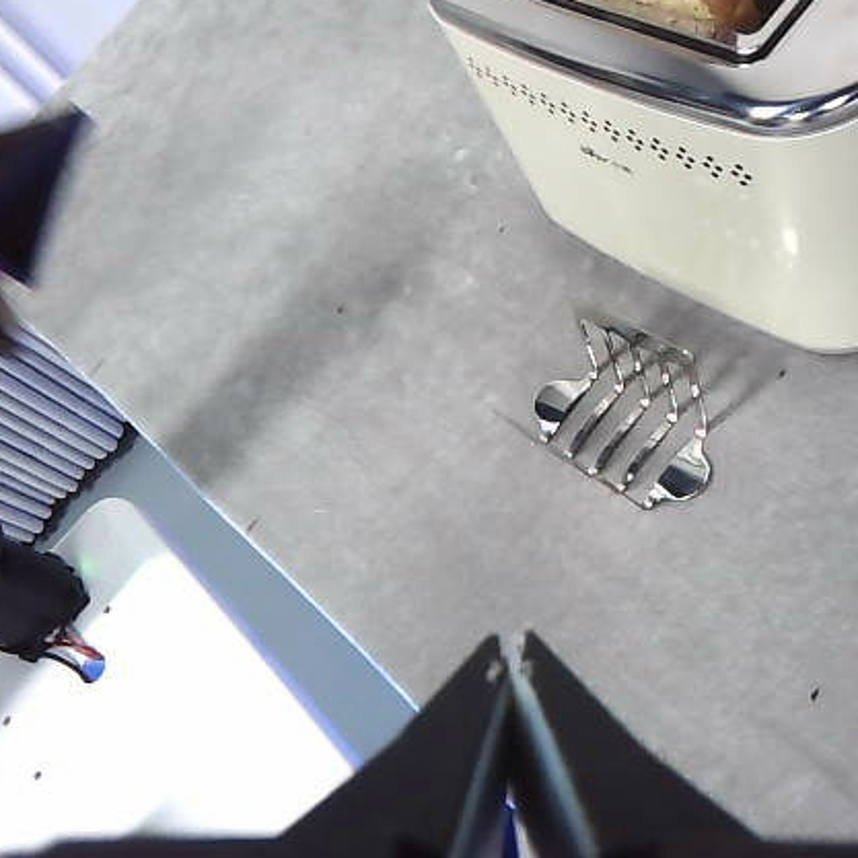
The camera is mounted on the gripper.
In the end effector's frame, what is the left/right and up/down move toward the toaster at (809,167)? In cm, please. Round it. The in-plane displacement from the gripper axis to the toaster at (809,167) amounts to 11 cm to the right and 6 cm up.
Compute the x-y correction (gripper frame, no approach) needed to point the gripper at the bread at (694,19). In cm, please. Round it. Aligning the claw with the bread at (694,19) in the gripper frame takes 7 cm to the right and 11 cm up.
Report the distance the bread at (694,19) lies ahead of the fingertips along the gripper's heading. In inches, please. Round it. 11 in ahead.
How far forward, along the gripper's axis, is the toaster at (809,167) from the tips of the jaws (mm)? About 249 mm.
